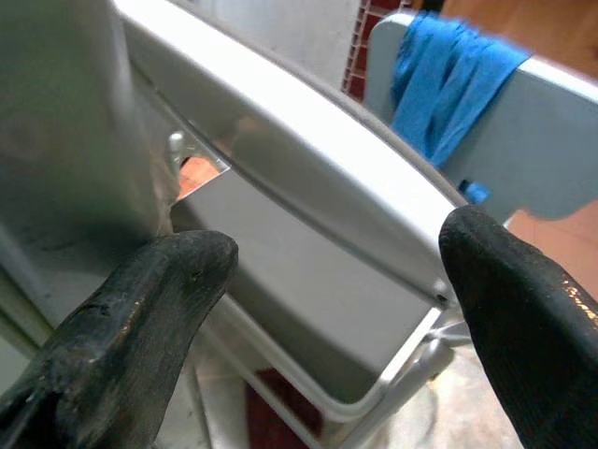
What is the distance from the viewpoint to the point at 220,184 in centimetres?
54.7

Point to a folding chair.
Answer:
(308, 234)

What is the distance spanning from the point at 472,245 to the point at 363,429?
36.1 cm

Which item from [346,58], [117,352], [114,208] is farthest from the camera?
[346,58]

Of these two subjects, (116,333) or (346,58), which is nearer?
(116,333)

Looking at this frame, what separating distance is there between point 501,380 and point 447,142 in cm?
42.7

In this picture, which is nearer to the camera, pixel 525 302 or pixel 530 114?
pixel 525 302

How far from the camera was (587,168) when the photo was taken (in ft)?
1.342

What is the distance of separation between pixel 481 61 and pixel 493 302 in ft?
1.335

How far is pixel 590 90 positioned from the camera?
0.380 metres

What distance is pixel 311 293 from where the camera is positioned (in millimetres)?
445

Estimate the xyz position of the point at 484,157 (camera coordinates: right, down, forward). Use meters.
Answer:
(0.232, -0.077, 0.466)

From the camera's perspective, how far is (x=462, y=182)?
0.505 meters

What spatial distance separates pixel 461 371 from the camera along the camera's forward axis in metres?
0.820

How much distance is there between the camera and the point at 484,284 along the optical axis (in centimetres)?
8.1

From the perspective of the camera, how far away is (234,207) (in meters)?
0.521

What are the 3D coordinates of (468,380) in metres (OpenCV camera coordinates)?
(0.370, 0.349, 0.810)

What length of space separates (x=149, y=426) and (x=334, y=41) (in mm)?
630

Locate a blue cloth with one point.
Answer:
[448, 83]
